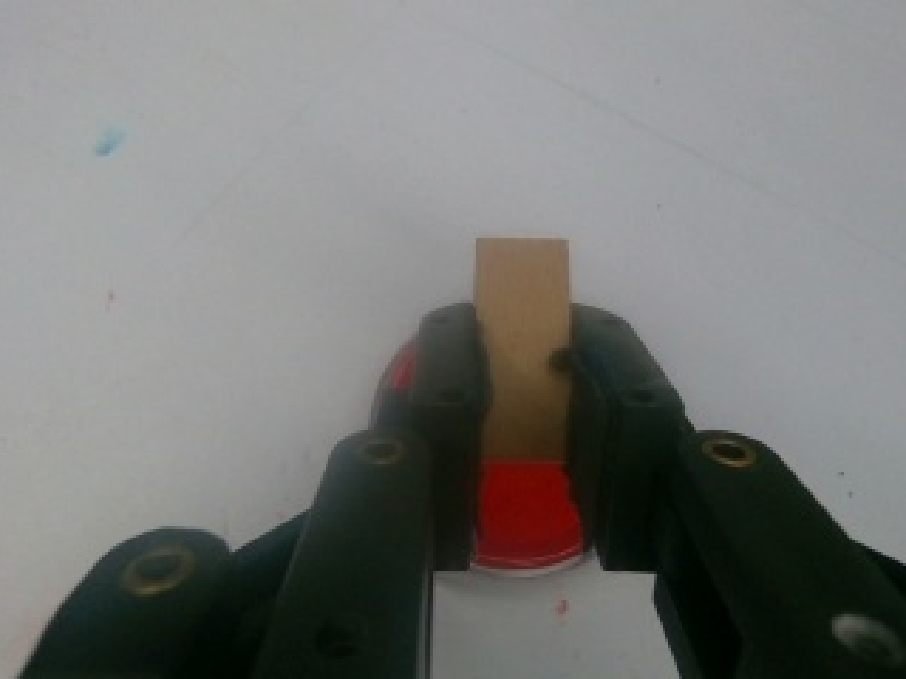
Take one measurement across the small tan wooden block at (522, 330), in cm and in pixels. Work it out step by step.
Real span ≈ 3.7 cm
Edge pixels: (519, 240), (528, 460)
Apparent span = √((528 - 519)² + (460 - 240)²) = 220 px
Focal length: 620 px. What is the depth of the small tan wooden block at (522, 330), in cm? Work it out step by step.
Distance from the camera = focal length × real span / apparent span = 620 × 3.7 / 220 = 10.4 cm
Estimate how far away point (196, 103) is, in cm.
22.5
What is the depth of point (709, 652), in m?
0.06
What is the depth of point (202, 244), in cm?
20.4
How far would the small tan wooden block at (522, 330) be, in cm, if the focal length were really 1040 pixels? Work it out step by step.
Distance from the camera = focal length × real span / apparent span = 1040 × 3.7 / 220 = 17.5 cm
